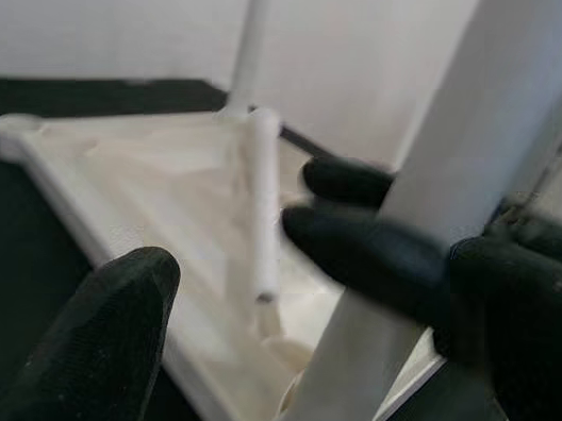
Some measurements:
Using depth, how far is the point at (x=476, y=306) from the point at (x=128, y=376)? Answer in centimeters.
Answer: ~6.7 cm
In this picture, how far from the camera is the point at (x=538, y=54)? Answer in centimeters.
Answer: ~10.0 cm
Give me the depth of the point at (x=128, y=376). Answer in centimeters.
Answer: ~7.3 cm
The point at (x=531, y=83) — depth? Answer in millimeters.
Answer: ~103 mm
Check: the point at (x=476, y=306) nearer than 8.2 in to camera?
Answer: Yes
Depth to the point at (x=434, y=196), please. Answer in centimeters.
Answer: ~11.8 cm
